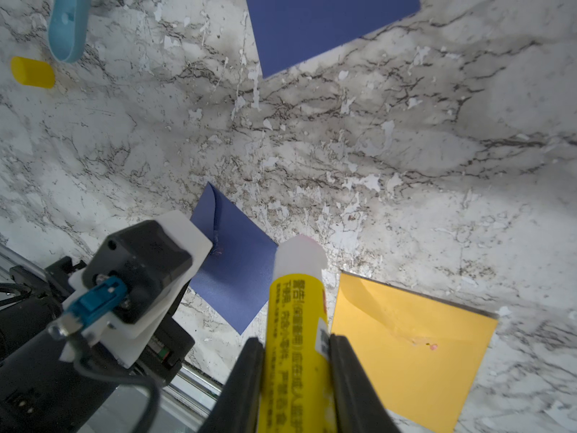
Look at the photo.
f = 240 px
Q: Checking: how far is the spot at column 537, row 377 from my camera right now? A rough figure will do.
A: 17 centimetres.
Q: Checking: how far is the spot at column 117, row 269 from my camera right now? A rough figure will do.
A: 11 centimetres.
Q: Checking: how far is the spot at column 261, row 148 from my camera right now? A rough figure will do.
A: 20 centimetres.
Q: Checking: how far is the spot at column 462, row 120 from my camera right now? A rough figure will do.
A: 15 centimetres.
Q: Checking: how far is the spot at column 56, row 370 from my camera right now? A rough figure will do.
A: 14 centimetres.
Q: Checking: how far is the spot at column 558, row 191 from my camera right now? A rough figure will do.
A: 14 centimetres.
